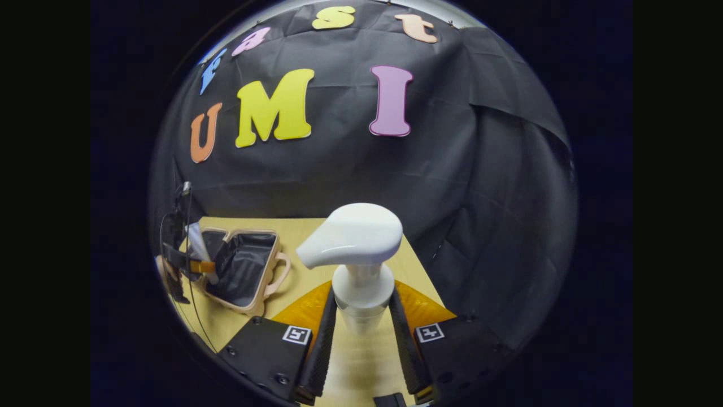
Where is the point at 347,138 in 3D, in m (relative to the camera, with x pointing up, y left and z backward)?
(0.347, 0.039, -0.627)

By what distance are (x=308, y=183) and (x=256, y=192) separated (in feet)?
0.819

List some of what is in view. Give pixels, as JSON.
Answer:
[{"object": "pump bottle", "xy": [361, 265]}]

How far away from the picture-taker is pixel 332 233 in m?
0.083

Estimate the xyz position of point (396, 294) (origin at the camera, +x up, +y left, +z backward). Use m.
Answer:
(-0.057, -0.026, -0.115)

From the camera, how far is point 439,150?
70.2 cm

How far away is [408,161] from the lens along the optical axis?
2.336 feet

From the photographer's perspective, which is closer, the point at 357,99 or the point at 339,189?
the point at 357,99

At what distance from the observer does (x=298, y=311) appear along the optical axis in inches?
3.66

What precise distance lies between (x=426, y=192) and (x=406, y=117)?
38.8 cm

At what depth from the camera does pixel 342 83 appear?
0.501 metres

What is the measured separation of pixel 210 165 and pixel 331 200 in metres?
0.632

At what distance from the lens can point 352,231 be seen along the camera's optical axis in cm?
8.4

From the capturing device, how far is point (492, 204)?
69.4 centimetres

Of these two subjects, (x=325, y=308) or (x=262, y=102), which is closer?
(x=325, y=308)

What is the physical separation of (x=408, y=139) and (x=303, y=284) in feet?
2.272

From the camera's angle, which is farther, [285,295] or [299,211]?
[299,211]

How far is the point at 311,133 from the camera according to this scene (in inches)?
23.98
